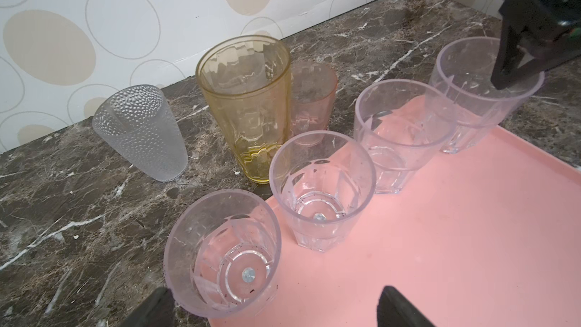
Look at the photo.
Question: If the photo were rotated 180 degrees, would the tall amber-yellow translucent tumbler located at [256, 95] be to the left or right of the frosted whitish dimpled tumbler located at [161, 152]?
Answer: left

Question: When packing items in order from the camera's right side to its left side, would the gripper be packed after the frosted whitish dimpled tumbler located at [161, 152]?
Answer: no

